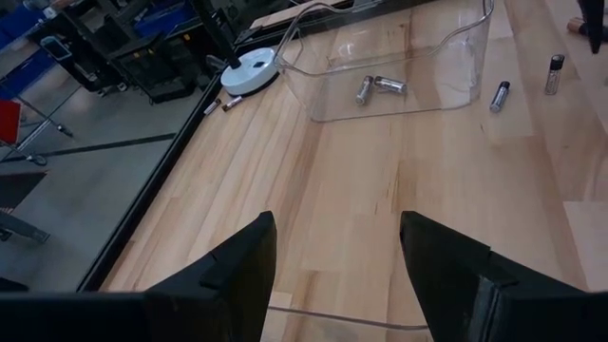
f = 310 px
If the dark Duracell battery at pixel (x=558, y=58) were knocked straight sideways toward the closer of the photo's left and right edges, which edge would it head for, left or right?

right

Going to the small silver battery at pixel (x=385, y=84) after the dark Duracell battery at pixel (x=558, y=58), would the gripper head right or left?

left

